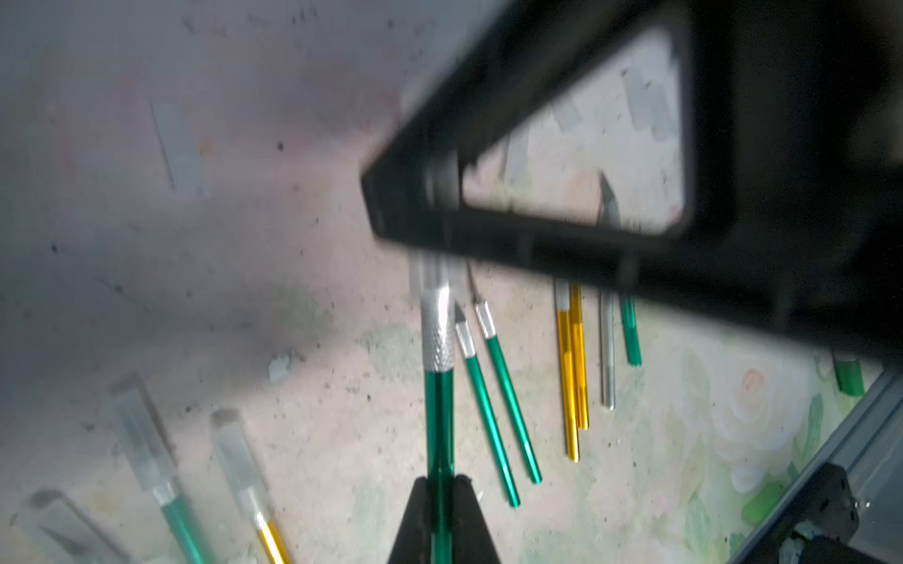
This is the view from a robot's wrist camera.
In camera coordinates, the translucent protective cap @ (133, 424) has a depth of 13.7 centimetres.
